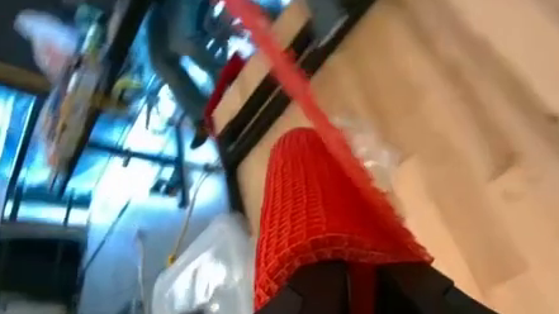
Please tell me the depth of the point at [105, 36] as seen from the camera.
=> I'd say 2188 mm.
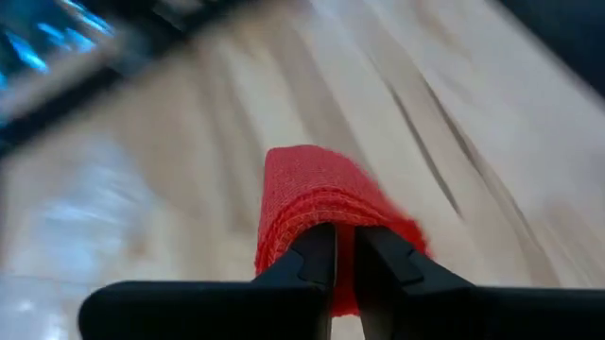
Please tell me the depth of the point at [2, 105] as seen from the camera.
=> I'd say 569 mm.
